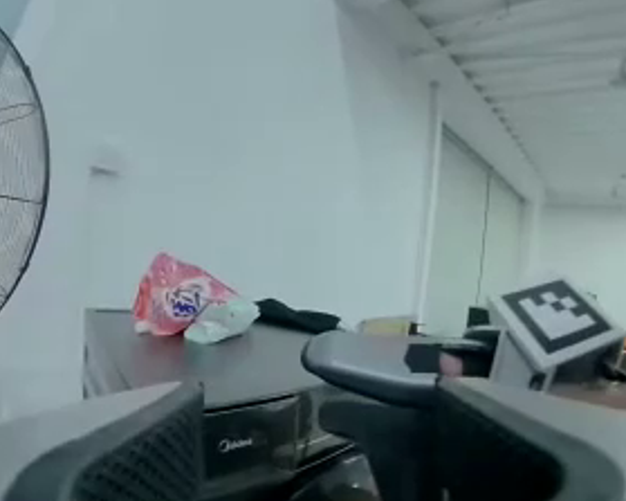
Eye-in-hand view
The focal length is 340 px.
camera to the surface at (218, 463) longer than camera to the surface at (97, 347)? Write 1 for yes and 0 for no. 0
